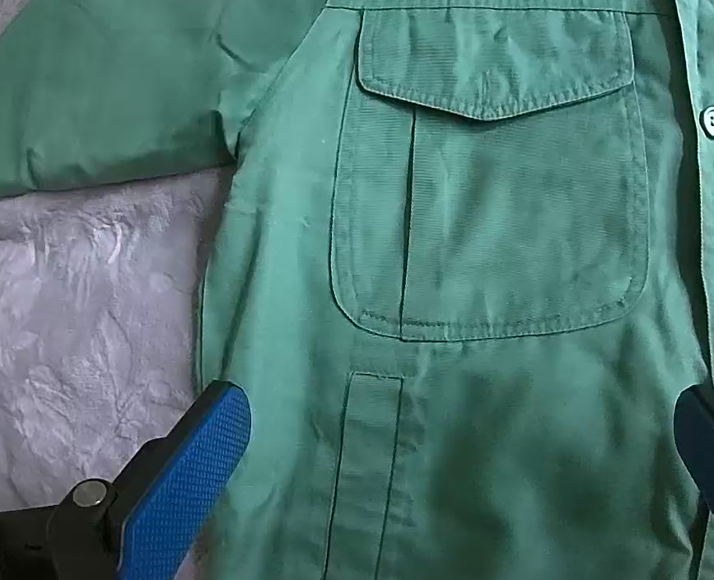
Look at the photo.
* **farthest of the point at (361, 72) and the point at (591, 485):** The point at (361, 72)
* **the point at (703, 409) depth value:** 86 millimeters
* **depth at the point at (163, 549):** 81 millimeters
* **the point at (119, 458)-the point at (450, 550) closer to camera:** The point at (450, 550)
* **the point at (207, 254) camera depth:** 254 millimeters
